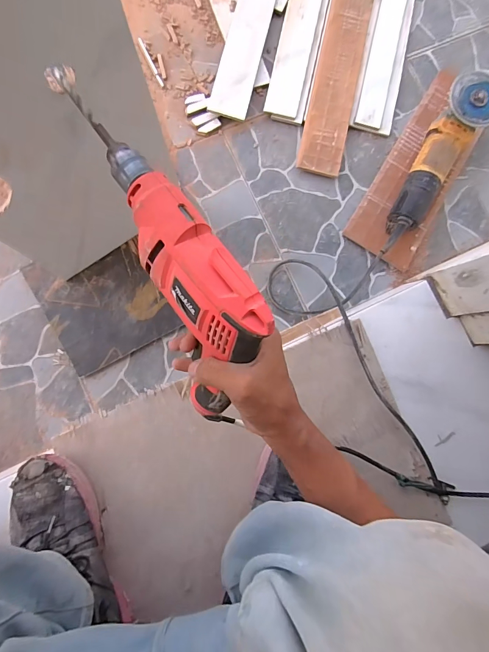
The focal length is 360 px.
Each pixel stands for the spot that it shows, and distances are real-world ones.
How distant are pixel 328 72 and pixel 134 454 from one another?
749mm

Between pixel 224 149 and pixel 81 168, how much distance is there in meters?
0.314

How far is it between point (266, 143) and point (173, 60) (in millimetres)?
238

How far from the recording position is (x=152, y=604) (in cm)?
52.0

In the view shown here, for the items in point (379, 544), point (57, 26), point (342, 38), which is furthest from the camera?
point (342, 38)

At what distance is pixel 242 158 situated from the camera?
2.129ft

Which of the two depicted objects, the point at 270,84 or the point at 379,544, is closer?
the point at 379,544

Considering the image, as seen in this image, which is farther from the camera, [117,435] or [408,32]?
[408,32]

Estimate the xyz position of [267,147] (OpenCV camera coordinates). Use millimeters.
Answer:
(42, -334, 656)

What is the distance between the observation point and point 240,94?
2.068 feet

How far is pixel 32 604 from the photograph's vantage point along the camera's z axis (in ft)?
1.202

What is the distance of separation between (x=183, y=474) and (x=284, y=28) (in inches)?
31.63

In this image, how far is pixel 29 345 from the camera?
59.8cm

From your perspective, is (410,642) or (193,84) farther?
(193,84)

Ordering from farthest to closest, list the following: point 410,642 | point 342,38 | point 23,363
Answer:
point 342,38
point 23,363
point 410,642

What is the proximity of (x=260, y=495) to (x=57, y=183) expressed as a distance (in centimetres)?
47.2

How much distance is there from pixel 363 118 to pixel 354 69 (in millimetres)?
99

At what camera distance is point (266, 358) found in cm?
30.7

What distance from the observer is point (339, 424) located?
21.79 inches

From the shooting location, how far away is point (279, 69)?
651 mm

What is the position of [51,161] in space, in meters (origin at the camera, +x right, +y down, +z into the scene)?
(-0.214, -0.183, 0.384)

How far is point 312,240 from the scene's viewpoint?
2.140 feet

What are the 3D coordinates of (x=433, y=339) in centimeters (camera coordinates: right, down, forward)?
(29.7, 2.0, 57.7)
